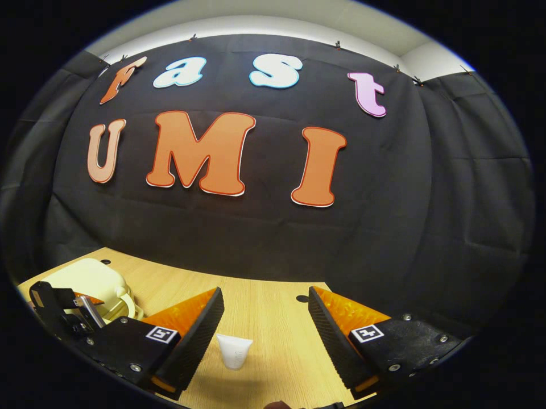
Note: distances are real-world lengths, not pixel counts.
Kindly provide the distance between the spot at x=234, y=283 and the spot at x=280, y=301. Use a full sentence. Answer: The segment joining the spot at x=234, y=283 and the spot at x=280, y=301 has a length of 19.5 centimeters.
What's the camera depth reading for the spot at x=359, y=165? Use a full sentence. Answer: The spot at x=359, y=165 appears at a camera distance of 59.1 centimeters.
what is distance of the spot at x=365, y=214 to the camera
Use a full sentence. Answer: The range from the camera to the spot at x=365, y=214 is 63.4 centimeters.
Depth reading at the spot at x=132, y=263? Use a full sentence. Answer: From the lens, the spot at x=132, y=263 is about 56.4 centimeters away.
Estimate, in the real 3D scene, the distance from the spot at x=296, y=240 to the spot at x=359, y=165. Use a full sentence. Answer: The segment joining the spot at x=296, y=240 and the spot at x=359, y=165 has a length of 38.4 centimeters.
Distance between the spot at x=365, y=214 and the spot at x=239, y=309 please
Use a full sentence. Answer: Going straight from the spot at x=365, y=214 to the spot at x=239, y=309 covers 58.3 centimeters.
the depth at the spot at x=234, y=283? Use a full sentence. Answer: The distance from the camera to the spot at x=234, y=283 comes out to 62.6 centimeters.
